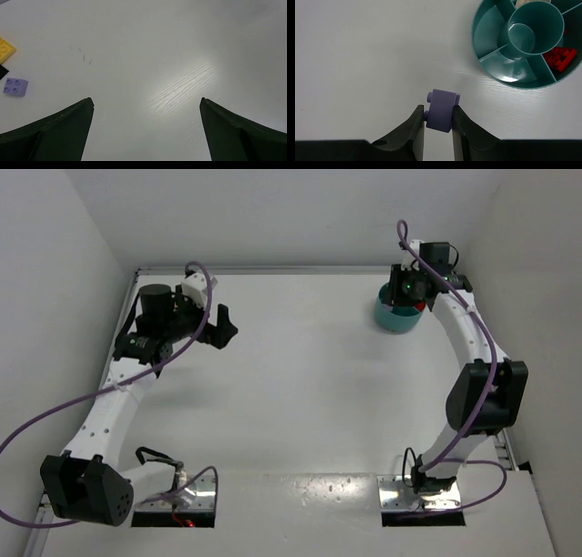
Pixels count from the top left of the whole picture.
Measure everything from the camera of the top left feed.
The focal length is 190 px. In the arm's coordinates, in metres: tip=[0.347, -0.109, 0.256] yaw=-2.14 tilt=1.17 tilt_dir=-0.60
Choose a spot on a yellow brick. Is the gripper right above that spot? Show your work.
Yellow brick: at (5, 50)
Going straight down, the gripper lands at: (143, 124)
Offset right in the picture ≈ -0.290 m
Offset up in the picture ≈ 0.152 m
Picture right, in the arm's axes = (cos(yaw), sin(yaw)) = (cos(-2.14), sin(-2.14)) = (-0.539, -0.842)
Picture up, in the arm's axes = (-sin(yaw), cos(yaw)) = (0.842, -0.539)
Move = offset right · picture right + offset up · picture up = -0.290 · (-0.539, -0.842) + 0.152 · (0.842, -0.539) = (0.284, 0.162) m
Target = tip + move = (0.347, -0.109) + (0.284, 0.162) = (0.631, 0.053) m
Distance to move = √(0.284² + 0.162²) = 0.327 m
Lined up (within 0.02 m)? 0.327 ≥ 0.02, so no
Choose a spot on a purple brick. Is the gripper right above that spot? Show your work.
Purple brick: at (15, 86)
Going straight down, the gripper lands at: (143, 124)
Offset right in the picture ≈ -0.251 m
Offset up in the picture ≈ 0.073 m
Picture right, in the arm's axes = (cos(yaw), sin(yaw)) = (cos(-2.14), sin(-2.14)) = (-0.539, -0.842)
Picture up, in the arm's axes = (-sin(yaw), cos(yaw)) = (0.842, -0.539)
Move = offset right · picture right + offset up · picture up = -0.251 · (-0.539, -0.842) + 0.073 · (0.842, -0.539) = (0.197, 0.172) m
Target = tip + move = (0.347, -0.109) + (0.197, 0.172) = (0.544, 0.063) m
Distance to move = √(0.197² + 0.172²) = 0.262 m
Lined up (within 0.02 m)? 0.262 ≥ 0.02, so no
